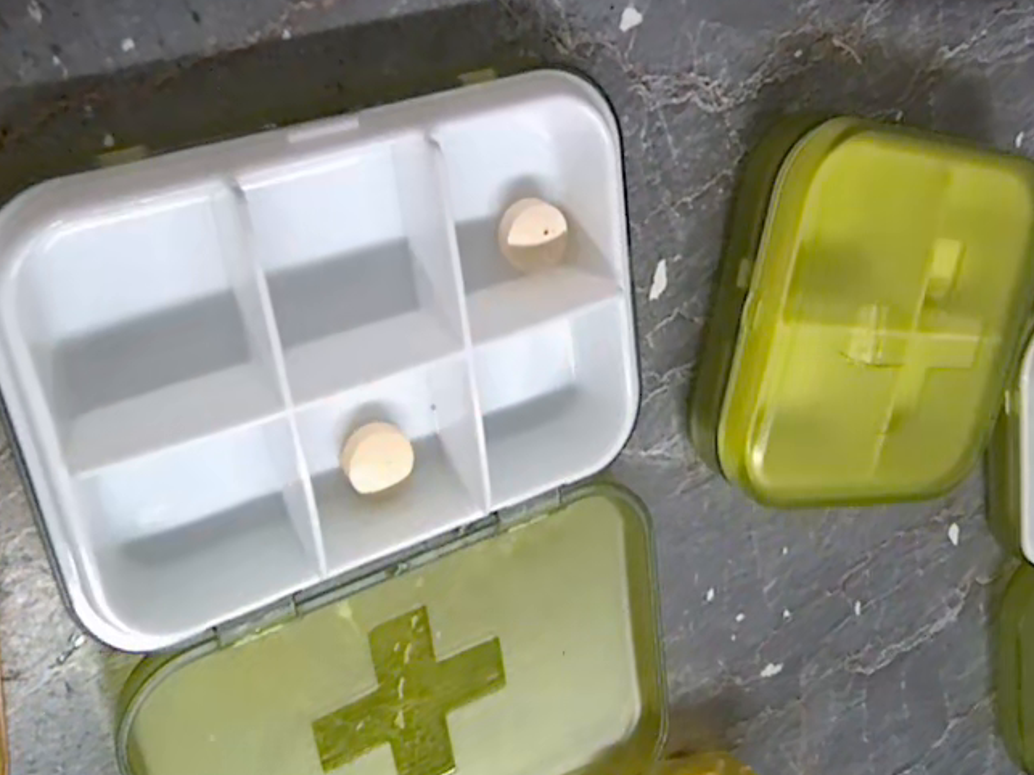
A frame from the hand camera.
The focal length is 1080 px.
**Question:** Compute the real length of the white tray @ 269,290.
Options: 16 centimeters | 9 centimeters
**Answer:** 9 centimeters

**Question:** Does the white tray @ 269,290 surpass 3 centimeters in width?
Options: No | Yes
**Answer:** Yes

